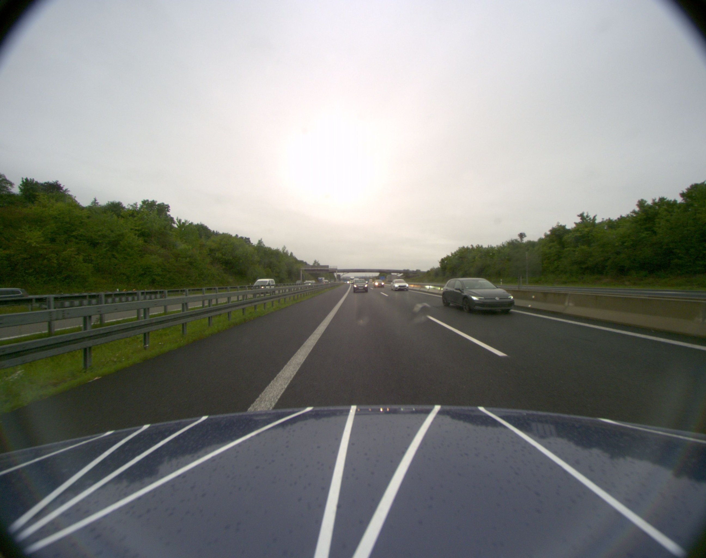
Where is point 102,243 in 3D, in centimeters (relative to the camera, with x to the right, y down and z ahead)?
(-3397, -518, 3338)

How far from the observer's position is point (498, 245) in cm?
6054

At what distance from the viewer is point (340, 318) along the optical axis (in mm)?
10786

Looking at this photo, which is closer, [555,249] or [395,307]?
[395,307]

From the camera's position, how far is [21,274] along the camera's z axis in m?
24.4

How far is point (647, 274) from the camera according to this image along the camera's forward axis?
28.6 metres

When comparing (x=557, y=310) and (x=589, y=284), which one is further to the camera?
(x=589, y=284)

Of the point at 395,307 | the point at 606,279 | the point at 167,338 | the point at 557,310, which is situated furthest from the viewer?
the point at 606,279

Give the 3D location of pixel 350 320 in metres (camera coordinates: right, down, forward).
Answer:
(-0.16, 1.56, 10.00)

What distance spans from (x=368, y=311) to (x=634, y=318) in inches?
360

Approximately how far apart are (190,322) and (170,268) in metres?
40.7

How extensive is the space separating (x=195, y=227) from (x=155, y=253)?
14.3 m

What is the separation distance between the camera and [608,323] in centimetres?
747

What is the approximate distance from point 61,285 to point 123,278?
20.3ft

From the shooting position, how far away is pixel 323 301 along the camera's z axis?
1928 centimetres

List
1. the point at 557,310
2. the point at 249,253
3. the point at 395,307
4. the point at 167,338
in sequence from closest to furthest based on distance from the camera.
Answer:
the point at 167,338, the point at 557,310, the point at 395,307, the point at 249,253

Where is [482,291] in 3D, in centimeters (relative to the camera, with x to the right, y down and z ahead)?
(551, 41, 1065)

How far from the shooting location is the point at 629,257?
1196 inches

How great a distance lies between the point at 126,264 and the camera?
3504 cm

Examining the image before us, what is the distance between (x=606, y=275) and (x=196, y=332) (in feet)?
151

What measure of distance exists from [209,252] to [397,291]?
4364 centimetres

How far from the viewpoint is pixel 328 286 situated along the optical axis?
42710mm
